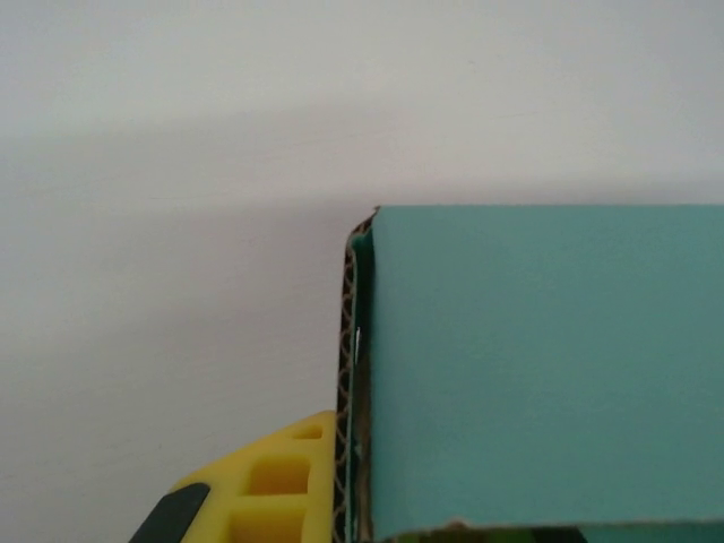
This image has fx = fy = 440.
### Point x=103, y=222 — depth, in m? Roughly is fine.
0.17 m

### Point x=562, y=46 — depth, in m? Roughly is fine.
0.26 m

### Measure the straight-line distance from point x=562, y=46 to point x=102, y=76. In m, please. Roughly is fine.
0.25 m

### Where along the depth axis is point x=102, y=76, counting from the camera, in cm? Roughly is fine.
20 cm

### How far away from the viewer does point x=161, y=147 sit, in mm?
187 mm

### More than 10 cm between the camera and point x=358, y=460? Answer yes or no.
no

